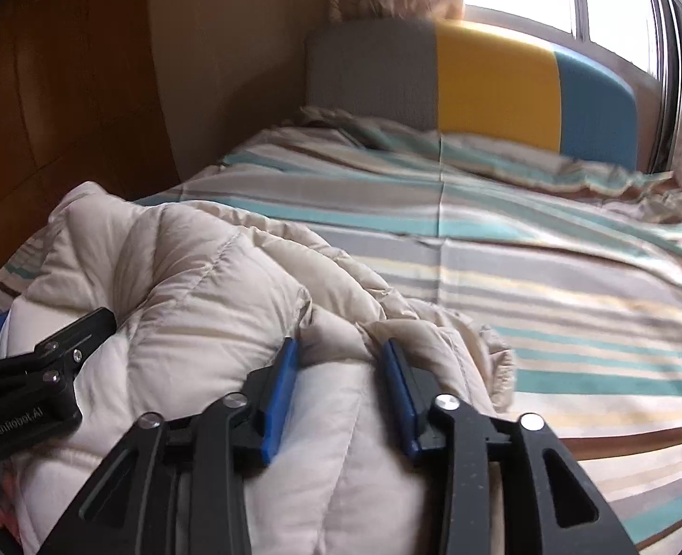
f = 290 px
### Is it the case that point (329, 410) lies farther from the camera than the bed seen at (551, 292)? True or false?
False

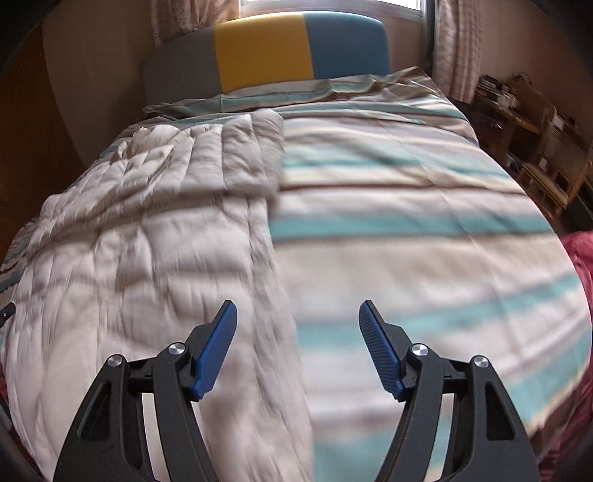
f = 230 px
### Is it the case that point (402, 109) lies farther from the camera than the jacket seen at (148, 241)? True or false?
True

